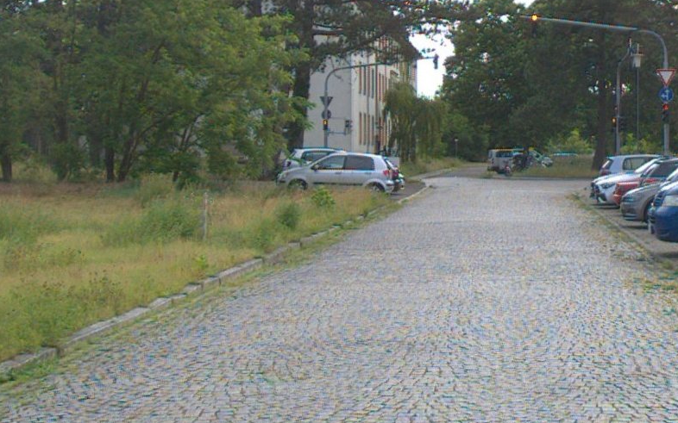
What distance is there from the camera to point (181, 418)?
28.1 ft

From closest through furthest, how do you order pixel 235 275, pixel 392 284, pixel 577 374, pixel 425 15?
pixel 577 374 < pixel 392 284 < pixel 235 275 < pixel 425 15

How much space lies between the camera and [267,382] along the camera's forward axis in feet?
32.7

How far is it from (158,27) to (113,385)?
3385cm

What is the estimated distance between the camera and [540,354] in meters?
10.8

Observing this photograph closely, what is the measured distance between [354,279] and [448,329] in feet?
18.6

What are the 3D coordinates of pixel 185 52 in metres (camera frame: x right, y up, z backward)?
(-5.01, 5.00, -46.63)

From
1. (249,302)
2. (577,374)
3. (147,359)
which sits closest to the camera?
(577,374)

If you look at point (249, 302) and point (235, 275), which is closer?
point (249, 302)

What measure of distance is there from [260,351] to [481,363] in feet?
6.46

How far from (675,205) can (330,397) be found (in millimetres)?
13743

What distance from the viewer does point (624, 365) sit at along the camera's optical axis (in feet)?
33.6

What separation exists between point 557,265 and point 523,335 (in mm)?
8183

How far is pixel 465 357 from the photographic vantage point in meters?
10.7

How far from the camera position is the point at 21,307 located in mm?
12644

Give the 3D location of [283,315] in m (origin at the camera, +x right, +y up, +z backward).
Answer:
(-0.54, -0.99, -14.05)

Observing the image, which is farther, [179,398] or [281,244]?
[281,244]

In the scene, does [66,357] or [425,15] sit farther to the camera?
[425,15]

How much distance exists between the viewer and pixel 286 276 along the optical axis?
19239 millimetres

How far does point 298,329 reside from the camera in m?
12.8

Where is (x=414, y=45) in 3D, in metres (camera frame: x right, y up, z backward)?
(3.64, 7.71, -67.48)

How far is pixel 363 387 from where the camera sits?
9472 mm

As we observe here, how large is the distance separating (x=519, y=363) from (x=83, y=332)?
4.22 m
